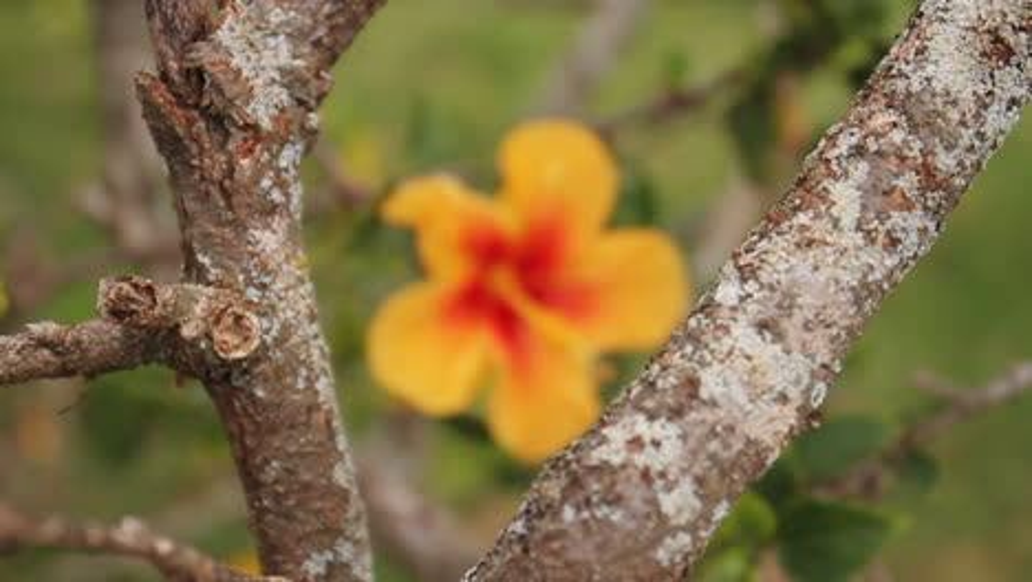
how wide would u say the yellow petal at (426,351) is
I need it in centimeters. -> 3.9
Quick check: width of the blurred flower at (523,289) (centimeters)? -> 9.3
Need depth of the blurred flower at (523,289) from the camera. I need it in centimeters. -> 69.3
Along the viewing direction, how far away is the yellow petal at (426,351) (centimeters)? -> 65.1
